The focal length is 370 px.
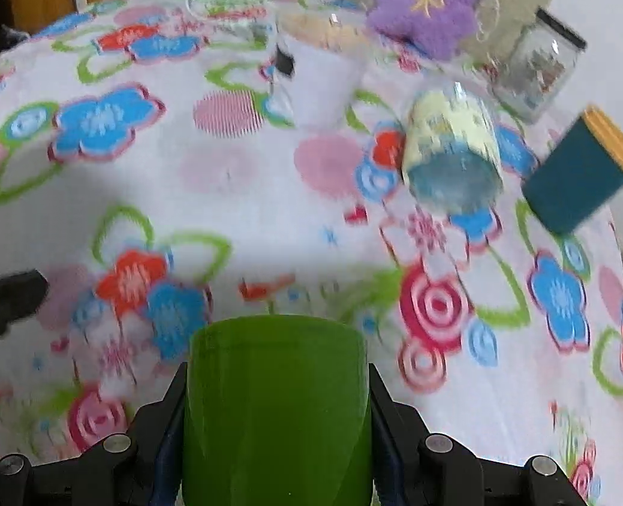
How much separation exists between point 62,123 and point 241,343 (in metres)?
0.24

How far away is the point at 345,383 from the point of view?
81 mm

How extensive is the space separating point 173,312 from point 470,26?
475 mm

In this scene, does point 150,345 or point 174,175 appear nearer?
point 150,345

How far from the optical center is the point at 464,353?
0.626 feet

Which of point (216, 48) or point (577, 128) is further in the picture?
point (216, 48)

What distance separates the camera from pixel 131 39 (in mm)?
295

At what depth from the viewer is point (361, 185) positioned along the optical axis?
9.43 inches

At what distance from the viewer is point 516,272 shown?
0.24 meters

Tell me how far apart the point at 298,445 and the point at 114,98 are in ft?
0.91

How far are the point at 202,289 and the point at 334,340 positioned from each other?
0.11 metres

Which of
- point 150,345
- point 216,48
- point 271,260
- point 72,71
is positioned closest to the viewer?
point 150,345

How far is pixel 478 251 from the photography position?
0.774ft

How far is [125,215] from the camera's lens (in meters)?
0.19

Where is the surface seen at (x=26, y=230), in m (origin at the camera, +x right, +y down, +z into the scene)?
(-0.163, -0.016, 0.166)

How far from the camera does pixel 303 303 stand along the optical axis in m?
0.18

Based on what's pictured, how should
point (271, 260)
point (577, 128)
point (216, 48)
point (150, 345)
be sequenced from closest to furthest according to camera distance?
point (150, 345)
point (271, 260)
point (577, 128)
point (216, 48)

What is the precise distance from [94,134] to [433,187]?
0.23 m

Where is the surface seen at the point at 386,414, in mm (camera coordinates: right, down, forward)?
(19, 39, 84)

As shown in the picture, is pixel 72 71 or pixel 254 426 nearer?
pixel 254 426

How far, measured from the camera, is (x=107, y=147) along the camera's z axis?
8.31 inches

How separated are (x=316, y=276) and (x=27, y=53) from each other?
38.2 centimetres

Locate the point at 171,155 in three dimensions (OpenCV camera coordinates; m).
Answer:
(-0.088, -0.063, 0.218)
